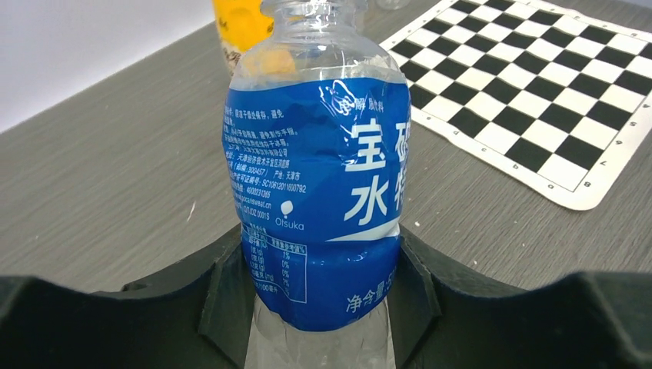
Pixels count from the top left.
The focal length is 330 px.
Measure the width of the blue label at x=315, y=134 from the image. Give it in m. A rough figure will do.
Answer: 0.05
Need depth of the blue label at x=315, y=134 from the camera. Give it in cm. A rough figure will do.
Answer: 8
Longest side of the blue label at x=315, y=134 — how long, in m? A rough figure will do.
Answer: 0.07
